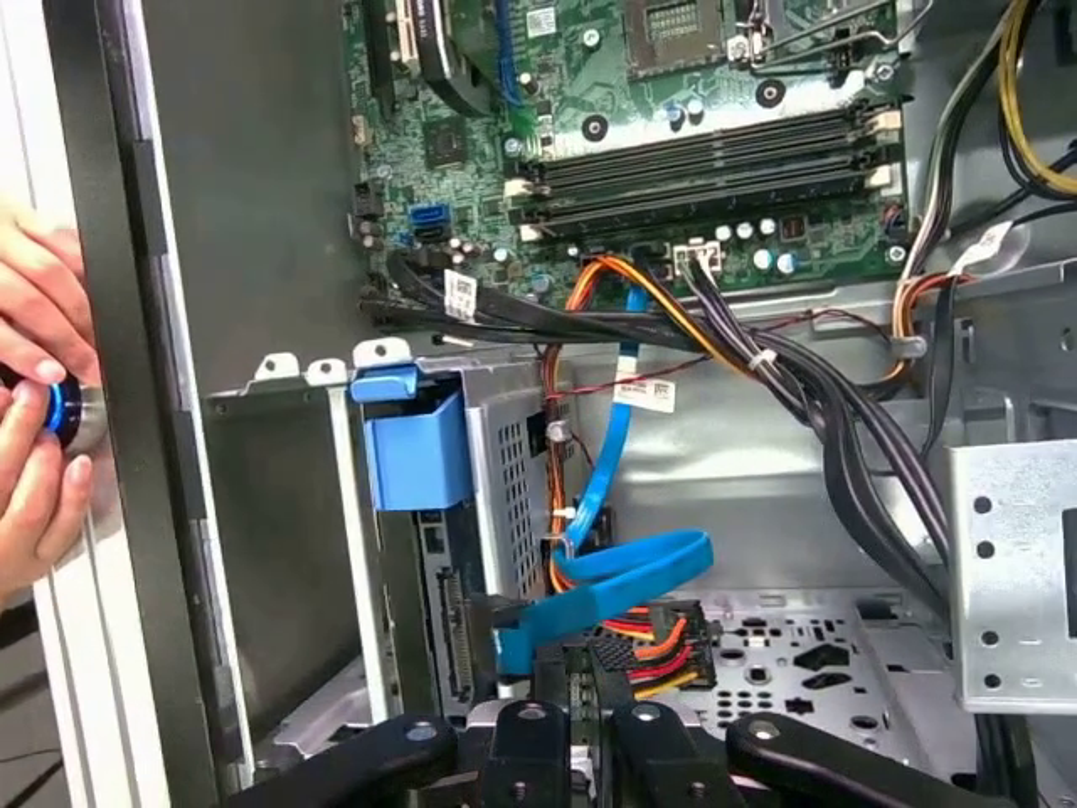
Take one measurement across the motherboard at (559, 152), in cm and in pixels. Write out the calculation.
Physical span: about 24.3 cm
Endpoints: (359, 152), (902, 152)
Apparent span = 902 - 359 = 543 px
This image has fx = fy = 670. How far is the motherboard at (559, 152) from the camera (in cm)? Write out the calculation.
Distance from the camera = focal length * physical span / apparent span = 670 * 24.3 / 543 = 30.0 cm
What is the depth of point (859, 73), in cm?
27.0
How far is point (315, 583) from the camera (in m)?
0.27
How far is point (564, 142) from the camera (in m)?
0.30
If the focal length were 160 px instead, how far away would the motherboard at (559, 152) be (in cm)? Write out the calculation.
Distance from the camera = focal length * physical span / apparent span = 160 * 24.3 / 543 = 7.2 cm
